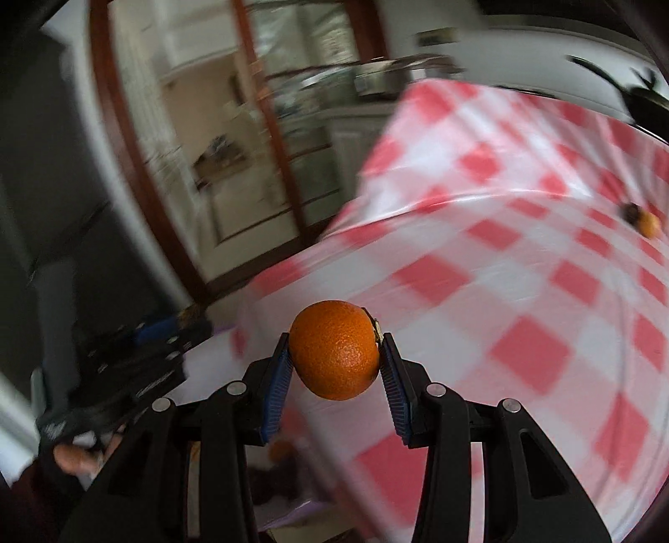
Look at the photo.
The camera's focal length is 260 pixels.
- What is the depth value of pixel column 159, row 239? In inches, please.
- 44.3 inches
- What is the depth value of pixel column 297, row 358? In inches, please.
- 4.0 inches
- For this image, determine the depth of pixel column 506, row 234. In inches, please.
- 9.9 inches
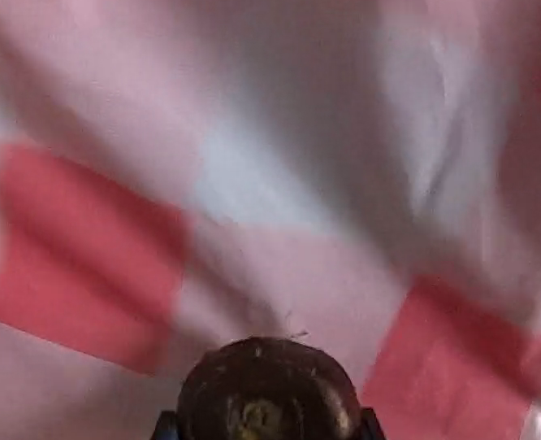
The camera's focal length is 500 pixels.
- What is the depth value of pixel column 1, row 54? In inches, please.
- 3.9 inches
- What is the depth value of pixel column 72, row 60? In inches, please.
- 3.8 inches
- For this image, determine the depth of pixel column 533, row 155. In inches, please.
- 3.4 inches
